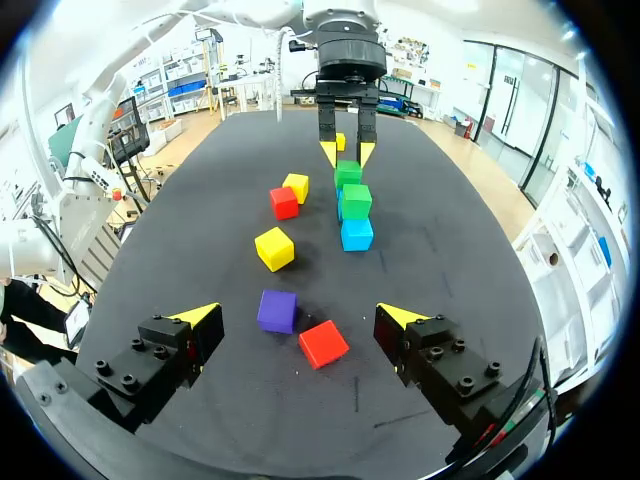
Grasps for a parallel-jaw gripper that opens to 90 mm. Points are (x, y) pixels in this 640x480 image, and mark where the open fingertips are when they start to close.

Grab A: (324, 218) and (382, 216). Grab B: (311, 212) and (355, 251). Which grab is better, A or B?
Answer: A

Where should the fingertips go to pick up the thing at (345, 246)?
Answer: [[332, 219], [375, 218]]

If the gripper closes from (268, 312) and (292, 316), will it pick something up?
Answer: No

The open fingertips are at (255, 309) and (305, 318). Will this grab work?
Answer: Yes

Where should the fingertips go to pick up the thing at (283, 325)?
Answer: [[252, 313], [307, 319]]

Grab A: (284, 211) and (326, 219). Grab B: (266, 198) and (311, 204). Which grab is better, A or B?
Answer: B

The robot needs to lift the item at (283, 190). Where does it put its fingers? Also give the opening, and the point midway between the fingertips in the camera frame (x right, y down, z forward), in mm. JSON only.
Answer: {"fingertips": [[268, 197], [309, 205]], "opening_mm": 62, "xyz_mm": [-25, -45, 299]}

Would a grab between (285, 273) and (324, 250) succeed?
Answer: No

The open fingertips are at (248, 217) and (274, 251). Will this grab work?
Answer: No

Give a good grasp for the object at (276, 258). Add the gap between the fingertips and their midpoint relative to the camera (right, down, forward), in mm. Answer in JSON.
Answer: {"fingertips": [[255, 266], [294, 243]], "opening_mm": 53, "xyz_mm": [-34, 25, 236]}

